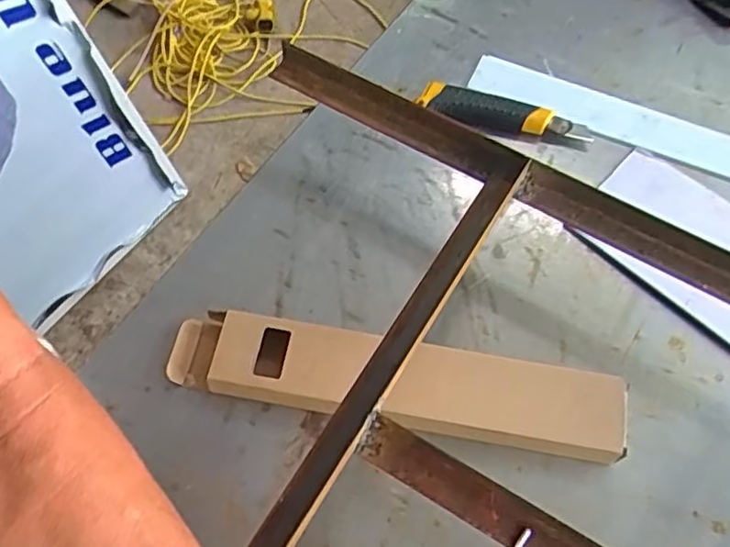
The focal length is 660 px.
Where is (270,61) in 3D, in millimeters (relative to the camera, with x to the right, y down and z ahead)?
(-243, -549, 1693)

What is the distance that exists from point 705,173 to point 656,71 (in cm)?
17.1

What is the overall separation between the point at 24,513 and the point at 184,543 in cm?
6.5

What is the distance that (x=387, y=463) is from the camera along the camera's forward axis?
41.7 centimetres

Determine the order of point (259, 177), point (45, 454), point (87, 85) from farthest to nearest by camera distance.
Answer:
point (87, 85)
point (259, 177)
point (45, 454)

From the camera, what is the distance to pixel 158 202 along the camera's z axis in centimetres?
143.2

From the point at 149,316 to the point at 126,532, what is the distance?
310 millimetres

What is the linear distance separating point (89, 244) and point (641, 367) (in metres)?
1.163

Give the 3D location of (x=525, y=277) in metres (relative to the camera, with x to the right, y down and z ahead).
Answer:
(0.138, 0.004, 0.565)

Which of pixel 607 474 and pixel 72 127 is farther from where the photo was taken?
pixel 72 127

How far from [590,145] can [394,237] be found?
214 millimetres

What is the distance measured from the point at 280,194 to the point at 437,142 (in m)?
0.168

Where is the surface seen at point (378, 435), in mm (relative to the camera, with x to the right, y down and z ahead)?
(8, 103, 418)

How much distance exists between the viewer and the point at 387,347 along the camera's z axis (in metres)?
0.450

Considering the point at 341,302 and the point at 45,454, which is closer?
the point at 45,454

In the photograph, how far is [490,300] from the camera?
1.825ft

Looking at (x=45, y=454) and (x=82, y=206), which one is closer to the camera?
(x=45, y=454)

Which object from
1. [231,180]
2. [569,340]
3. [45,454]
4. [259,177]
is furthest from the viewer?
[231,180]

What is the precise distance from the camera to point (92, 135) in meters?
1.322

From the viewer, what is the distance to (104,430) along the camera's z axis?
0.293m

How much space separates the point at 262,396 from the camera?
0.506m

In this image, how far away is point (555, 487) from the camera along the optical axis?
1.585ft

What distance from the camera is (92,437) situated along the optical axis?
0.936ft
